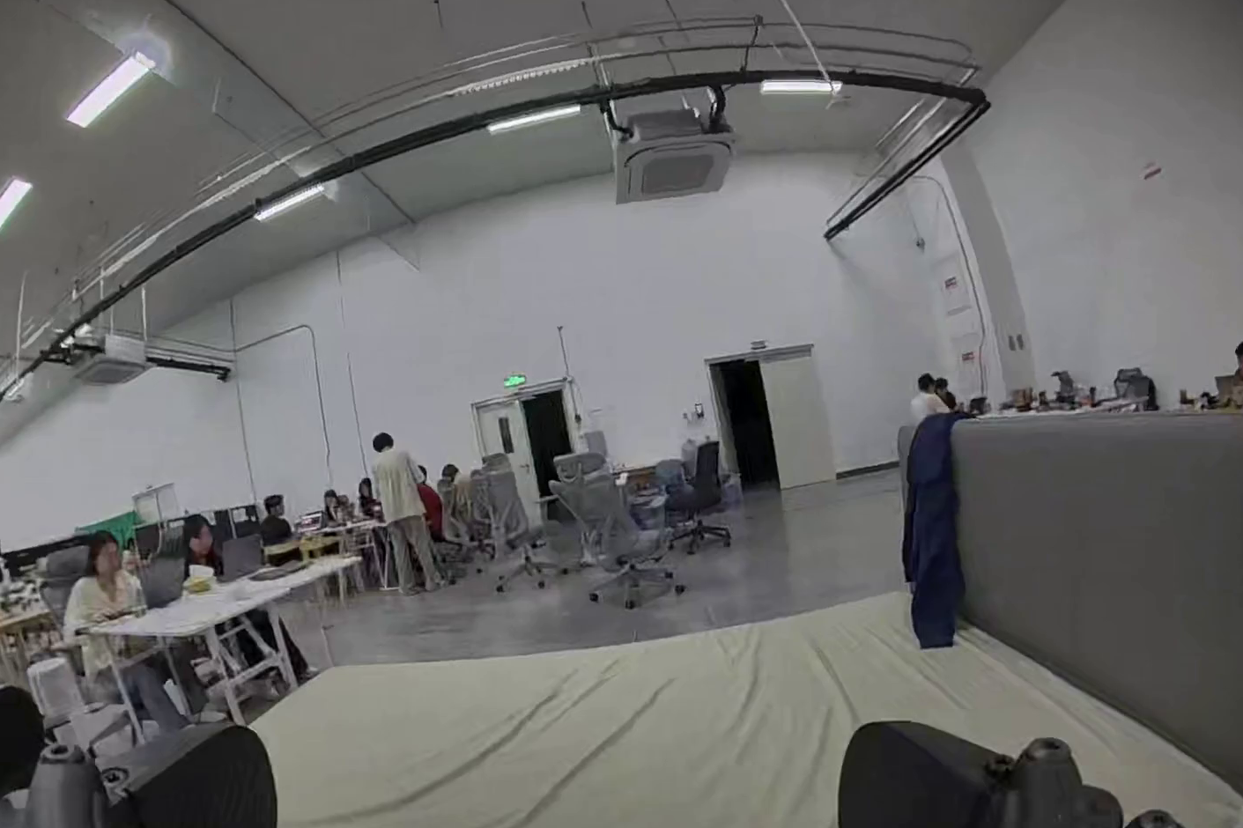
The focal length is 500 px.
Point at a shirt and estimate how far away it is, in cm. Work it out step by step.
Location: (393, 467)
Edges: (388, 448), (403, 518)
Size in the image = sqrt((403 - 388)^2 + (518 - 448)^2) = 72 px
Physical size ≈ 73.3 cm
Distance from the camera = focal length * physical size / size in the image = 500 * 73.3 / 72 = 509.0 cm
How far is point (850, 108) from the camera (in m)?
5.03
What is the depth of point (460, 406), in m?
7.56
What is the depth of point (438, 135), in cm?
318.4
